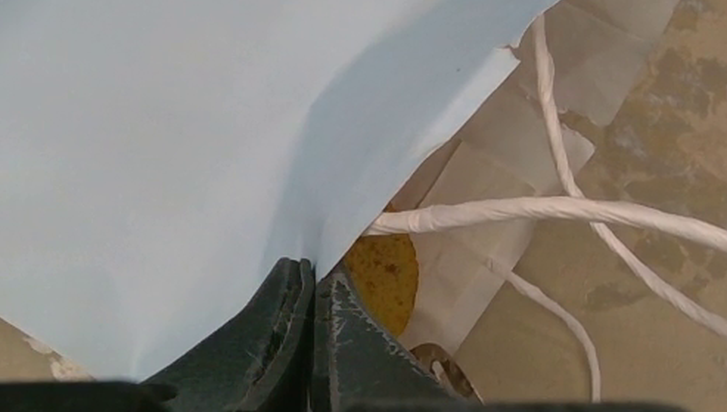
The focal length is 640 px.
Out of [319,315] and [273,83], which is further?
[273,83]

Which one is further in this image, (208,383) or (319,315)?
(319,315)

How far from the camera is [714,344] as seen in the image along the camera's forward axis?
34.4 centimetres

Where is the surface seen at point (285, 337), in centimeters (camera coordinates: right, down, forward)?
(-1.2, 1.9, 9.5)

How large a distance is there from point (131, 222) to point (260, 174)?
0.139 ft

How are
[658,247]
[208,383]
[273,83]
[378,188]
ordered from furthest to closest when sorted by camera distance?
1. [658,247]
2. [273,83]
3. [378,188]
4. [208,383]

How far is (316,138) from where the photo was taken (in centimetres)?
18.4

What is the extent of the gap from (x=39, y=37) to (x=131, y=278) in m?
0.09

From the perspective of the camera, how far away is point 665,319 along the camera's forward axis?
1.126 ft

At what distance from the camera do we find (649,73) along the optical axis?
1.211 feet

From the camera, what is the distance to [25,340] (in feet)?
0.99

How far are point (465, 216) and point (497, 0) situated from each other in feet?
0.21

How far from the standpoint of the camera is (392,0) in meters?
0.20

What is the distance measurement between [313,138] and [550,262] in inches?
7.85

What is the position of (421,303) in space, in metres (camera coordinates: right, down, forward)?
(0.027, 0.046, 0.308)

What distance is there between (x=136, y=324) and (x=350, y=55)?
102 mm

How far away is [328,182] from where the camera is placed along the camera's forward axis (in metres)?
0.16

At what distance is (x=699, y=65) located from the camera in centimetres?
37.4

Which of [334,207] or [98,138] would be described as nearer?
[334,207]

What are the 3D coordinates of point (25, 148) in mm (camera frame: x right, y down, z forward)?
(-110, -19, 202)

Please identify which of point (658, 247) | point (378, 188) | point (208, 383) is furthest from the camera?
point (658, 247)

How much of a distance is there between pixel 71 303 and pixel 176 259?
3.6 centimetres

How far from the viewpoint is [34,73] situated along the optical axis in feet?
0.68
